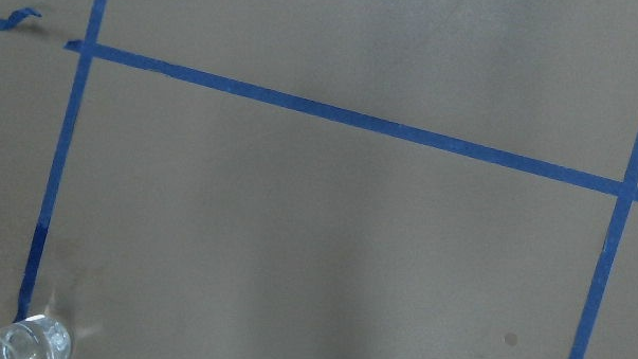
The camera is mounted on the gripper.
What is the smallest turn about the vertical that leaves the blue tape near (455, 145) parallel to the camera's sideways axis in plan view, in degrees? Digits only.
15
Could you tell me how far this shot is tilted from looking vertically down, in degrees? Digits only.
7
